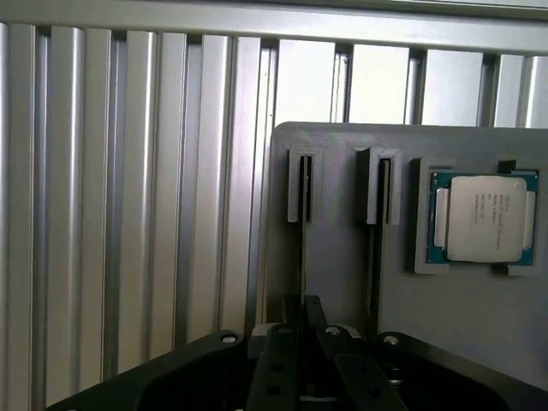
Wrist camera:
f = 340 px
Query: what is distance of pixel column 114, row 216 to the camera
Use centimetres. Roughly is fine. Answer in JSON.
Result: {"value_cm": 19}
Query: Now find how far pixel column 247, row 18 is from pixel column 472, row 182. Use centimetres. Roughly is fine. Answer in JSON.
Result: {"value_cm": 14}
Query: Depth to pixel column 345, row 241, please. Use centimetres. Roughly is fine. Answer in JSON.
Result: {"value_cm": 18}
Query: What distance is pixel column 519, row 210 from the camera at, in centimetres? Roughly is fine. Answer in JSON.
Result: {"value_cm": 16}
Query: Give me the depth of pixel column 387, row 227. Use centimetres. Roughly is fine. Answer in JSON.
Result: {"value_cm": 18}
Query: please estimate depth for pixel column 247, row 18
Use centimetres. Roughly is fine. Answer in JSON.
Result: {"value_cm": 18}
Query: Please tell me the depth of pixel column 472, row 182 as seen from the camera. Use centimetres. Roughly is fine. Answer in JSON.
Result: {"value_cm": 16}
